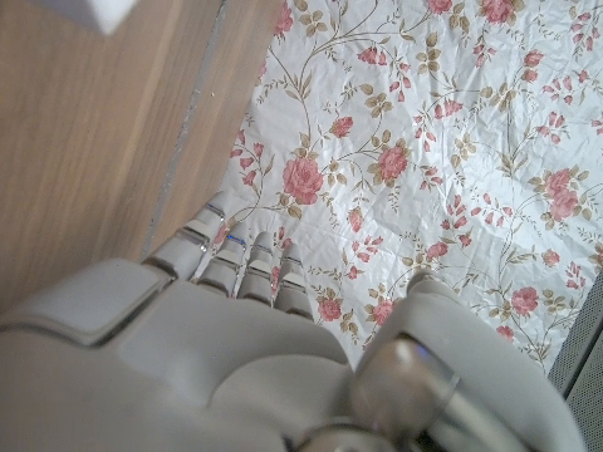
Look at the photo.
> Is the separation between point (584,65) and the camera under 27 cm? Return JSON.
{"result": false}
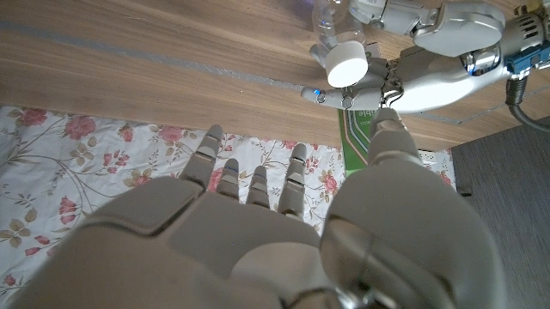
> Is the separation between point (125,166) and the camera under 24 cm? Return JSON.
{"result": false}
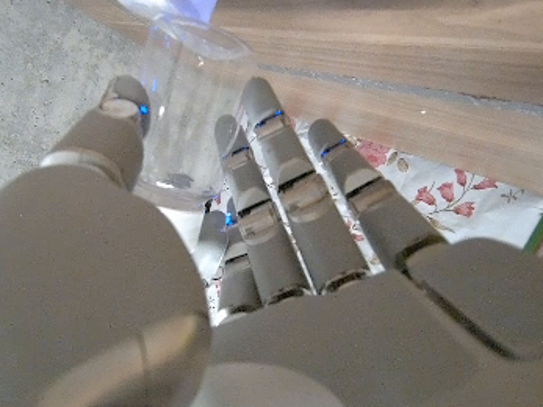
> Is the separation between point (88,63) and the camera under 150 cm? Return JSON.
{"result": true}
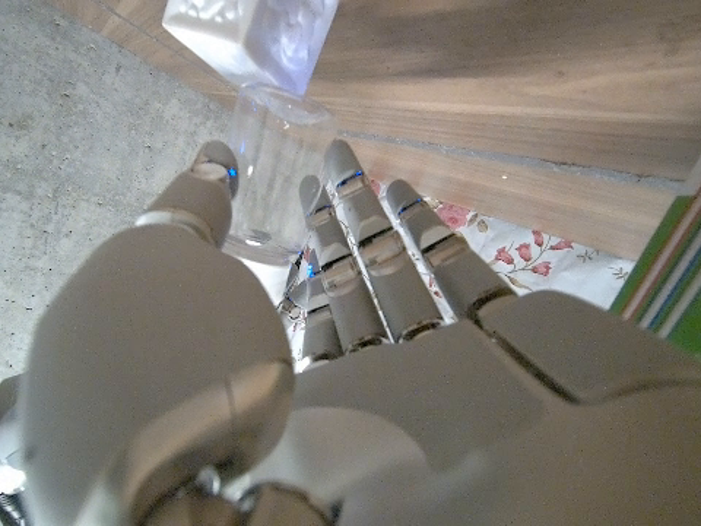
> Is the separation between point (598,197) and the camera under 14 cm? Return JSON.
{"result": false}
